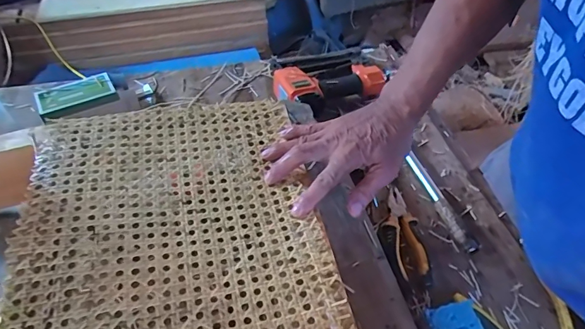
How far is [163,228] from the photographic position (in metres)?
0.433

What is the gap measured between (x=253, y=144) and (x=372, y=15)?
2.350m

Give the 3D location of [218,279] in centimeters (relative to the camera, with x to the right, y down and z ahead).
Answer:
(-7.3, 11.3, 40.4)

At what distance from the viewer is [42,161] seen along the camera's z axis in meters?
0.467

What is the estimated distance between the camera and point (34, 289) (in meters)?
0.366

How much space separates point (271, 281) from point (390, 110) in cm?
23.0

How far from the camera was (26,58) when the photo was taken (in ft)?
4.955

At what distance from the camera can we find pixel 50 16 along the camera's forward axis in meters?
1.515

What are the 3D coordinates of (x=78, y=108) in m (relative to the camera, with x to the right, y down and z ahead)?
(-0.337, -0.088, 0.650)

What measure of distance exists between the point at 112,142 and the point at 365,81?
47.2 cm

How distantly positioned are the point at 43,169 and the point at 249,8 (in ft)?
5.729

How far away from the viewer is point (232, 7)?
6.374 feet

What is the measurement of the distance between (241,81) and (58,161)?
1.349 feet

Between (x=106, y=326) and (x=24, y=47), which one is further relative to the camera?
(x=24, y=47)

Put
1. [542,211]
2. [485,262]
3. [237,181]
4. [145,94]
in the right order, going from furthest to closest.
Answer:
1. [145,94]
2. [485,262]
3. [237,181]
4. [542,211]

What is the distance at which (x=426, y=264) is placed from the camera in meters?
0.534

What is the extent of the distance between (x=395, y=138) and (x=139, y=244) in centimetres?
29.6

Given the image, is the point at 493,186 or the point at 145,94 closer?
the point at 493,186

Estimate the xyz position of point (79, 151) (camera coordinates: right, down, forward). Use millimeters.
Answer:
(-245, -15, 475)

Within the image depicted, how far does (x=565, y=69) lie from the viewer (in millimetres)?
246

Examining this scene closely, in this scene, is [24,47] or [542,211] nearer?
[542,211]

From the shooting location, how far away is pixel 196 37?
187.9 centimetres

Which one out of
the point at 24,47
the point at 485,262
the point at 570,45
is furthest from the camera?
the point at 24,47
